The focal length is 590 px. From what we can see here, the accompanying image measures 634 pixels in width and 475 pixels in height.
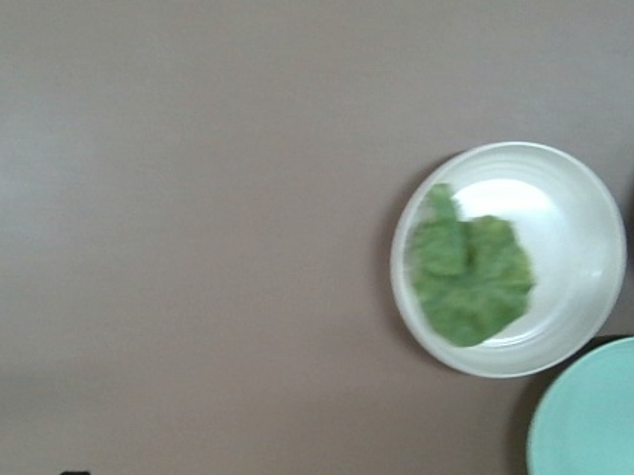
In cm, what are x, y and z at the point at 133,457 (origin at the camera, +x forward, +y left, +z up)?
(49.3, 16.0, -19.2)

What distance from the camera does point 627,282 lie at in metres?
0.53

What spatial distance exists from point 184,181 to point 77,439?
0.791 feet

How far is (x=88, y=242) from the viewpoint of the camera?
47.7 cm

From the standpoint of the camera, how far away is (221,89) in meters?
0.48

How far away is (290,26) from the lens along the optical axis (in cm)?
48.4

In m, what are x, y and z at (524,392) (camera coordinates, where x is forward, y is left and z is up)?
(0.524, -0.188, -0.141)

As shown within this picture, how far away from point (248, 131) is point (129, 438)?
281 mm

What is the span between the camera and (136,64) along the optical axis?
1.553ft

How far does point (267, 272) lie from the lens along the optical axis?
495mm

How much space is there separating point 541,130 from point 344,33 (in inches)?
7.28

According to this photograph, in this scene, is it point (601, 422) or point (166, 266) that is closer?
point (166, 266)

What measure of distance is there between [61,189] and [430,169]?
0.31m

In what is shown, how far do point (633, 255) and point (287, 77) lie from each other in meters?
0.34

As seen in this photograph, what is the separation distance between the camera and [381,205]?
50.1cm

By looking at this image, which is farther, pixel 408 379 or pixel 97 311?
pixel 408 379

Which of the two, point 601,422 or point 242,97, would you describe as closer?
point 242,97

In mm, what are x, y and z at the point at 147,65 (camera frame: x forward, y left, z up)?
(474, 136, 137)

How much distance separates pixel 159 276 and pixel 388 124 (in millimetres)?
230

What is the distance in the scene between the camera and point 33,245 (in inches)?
18.62

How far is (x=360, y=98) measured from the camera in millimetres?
493
